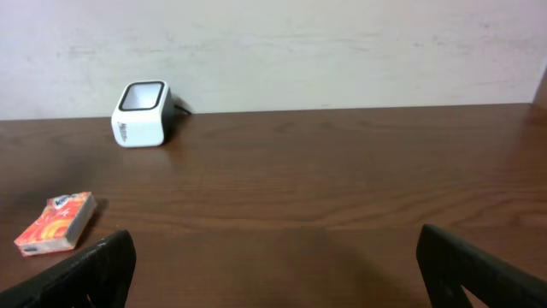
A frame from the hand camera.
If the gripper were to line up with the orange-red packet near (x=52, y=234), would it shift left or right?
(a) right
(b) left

(b)

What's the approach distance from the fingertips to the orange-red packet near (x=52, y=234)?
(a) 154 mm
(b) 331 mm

(a)

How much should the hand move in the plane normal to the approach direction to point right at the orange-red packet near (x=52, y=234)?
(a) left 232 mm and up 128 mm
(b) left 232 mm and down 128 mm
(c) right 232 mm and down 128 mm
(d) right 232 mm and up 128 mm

(b)

